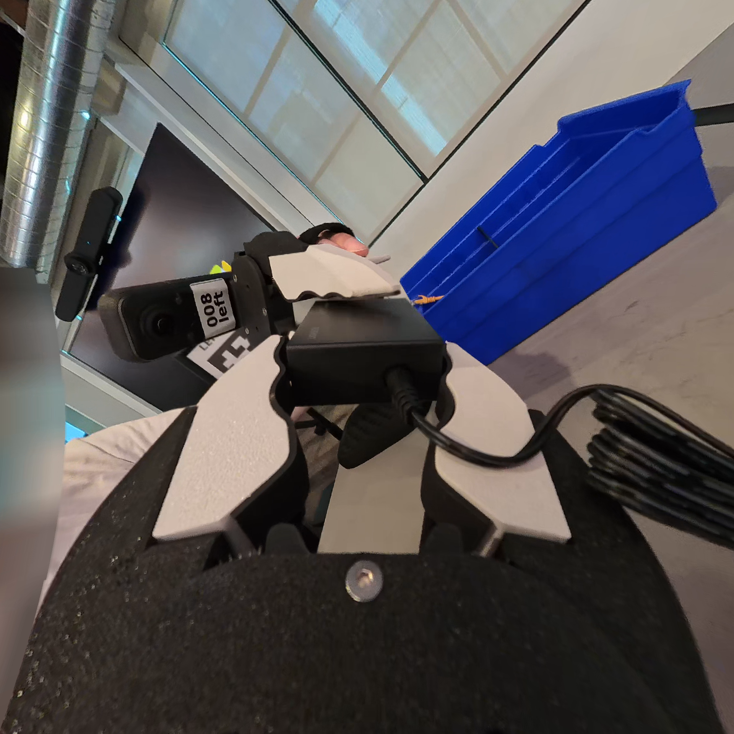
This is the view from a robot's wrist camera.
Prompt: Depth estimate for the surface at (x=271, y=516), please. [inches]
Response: Maybe 2.6in.

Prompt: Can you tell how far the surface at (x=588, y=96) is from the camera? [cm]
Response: About 204.6cm.

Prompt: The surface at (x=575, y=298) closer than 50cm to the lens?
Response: Yes

